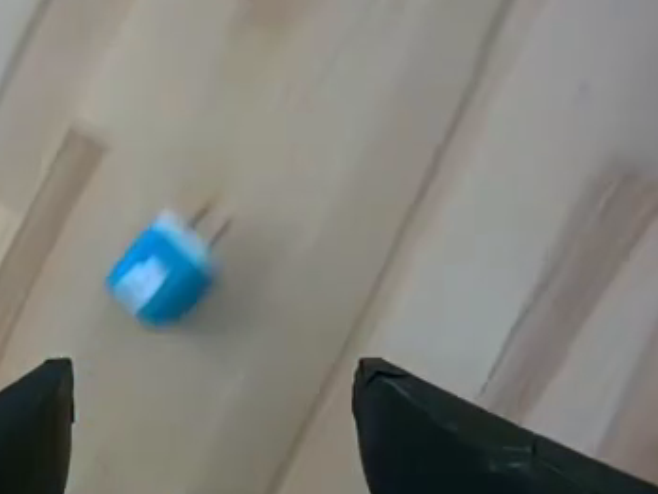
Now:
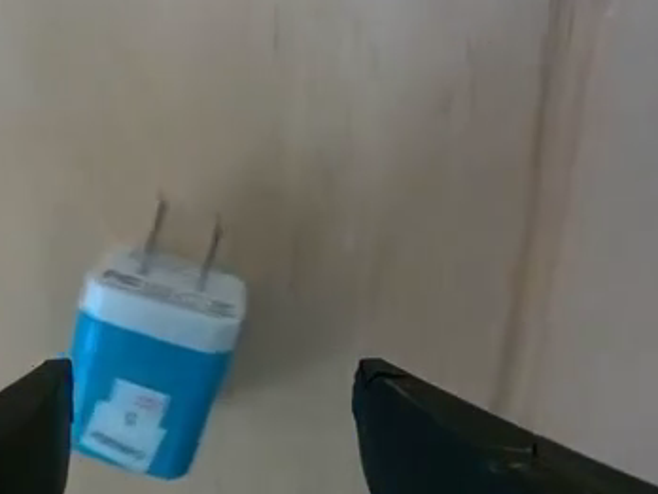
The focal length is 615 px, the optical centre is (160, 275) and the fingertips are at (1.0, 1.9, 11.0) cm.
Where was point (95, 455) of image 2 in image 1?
[115, 295]
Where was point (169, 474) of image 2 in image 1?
[146, 319]
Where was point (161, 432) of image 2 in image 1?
[155, 293]
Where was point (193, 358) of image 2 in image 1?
[187, 266]
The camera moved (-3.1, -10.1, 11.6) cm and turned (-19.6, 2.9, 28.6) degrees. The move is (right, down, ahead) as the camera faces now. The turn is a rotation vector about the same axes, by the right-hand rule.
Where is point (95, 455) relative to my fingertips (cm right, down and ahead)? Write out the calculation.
Same point in image 1: (115, 295)
Lens distortion: small
Without the rotation = (115, 295) rotated by (19.6, -2.9, -28.6) degrees = (44, 116)
Disparity in y = 116 - 455 = -339 px
Pixels from centre = 116 - 275 = -159 px
Depth = (focal length · move down - pixels from centre · move ahead) / disparity = (615 · (-10.1) - (-159) · 11.6) / (-339) = (-6211.5 - (-1844.4)) / (-339) = -4367.1 / (-339) = 12.9 cm
Right of the camera = (x - centre x) · depth / focal length = (95 - 160) · 12.9 / 615 = -1.4 cm
Down from the camera = (y - centre y) · depth / focal length = (455 - 275) · 12.9 / 615 = 3.8 cm
Offset = (right, down, depth) - fingertips = (-1.4, 3.8, 12.9) - (1.0, 1.9, 11.0) = (-2.4, 1.9, 1.9) cm
Between the fingers? no
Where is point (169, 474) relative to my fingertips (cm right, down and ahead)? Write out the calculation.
Same point in image 1: (146, 319)
Lens distortion: small
Without the rotation = (146, 319) rotated by (19.6, -2.9, -28.6) degrees = (85, 123)
Disparity in y = 123 - 474 = -351 px
Pixels from centre = 123 - 275 = -152 px
Depth = (focal length · move down - pixels from centre · move ahead) / disparity = (615 · (-10.1) - (-152) · 11.6) / (-351) = (-6211.5 - (-1763.2)) / (-351) = -4448.3 / (-351) = 12.7 cm
Right of the camera = (x - centre x) · depth / focal length = (169 - 160) · 12.7 / 615 = 0.2 cm
Down from the camera = (y - centre y) · depth / focal length = (474 - 275) · 12.7 / 615 = 4.1 cm
Offset = (right, down, depth) - fingertips = (0.2, 4.1, 12.7) - (1.0, 1.9, 11.0) = (-0.8, 2.2, 1.7) cm
Between the fingers? no
